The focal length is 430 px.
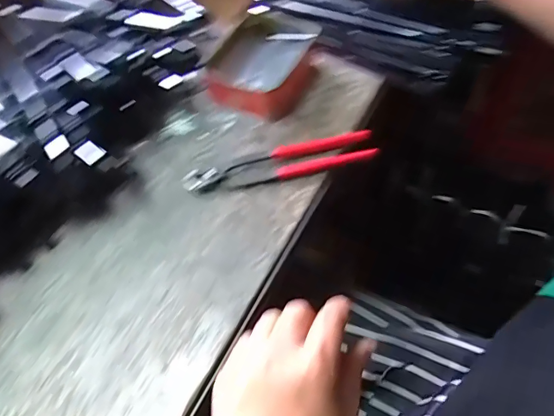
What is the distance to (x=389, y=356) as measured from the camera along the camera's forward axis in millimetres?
481

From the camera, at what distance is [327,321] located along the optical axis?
24.6 centimetres

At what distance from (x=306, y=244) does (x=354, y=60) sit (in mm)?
630

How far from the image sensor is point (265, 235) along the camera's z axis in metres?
0.42

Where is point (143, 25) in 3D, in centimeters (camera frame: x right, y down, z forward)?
(-13.9, -18.9, 44.1)

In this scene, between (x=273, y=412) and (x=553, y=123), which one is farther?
(x=553, y=123)

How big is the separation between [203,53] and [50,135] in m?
0.24

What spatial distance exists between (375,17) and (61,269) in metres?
0.46

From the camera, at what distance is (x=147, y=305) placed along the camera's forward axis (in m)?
0.39

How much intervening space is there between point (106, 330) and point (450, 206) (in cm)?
94.7

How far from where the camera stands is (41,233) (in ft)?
1.41

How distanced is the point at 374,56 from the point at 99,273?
1.295 ft

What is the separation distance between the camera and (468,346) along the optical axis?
453 mm

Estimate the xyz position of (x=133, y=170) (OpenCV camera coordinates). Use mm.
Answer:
(-154, -41, 458)

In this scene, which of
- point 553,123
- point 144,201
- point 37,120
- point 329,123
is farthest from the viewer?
point 553,123

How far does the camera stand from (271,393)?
0.692ft

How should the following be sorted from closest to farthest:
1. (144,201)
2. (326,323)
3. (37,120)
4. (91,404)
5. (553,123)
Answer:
1. (326,323)
2. (91,404)
3. (37,120)
4. (144,201)
5. (553,123)

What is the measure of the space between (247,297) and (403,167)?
786 millimetres

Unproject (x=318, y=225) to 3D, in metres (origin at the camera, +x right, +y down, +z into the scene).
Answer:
(0.105, 0.045, 1.080)

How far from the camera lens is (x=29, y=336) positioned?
1.257 feet

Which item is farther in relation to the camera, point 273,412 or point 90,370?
point 90,370

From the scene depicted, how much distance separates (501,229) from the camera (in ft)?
3.38

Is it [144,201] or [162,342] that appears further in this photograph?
[144,201]
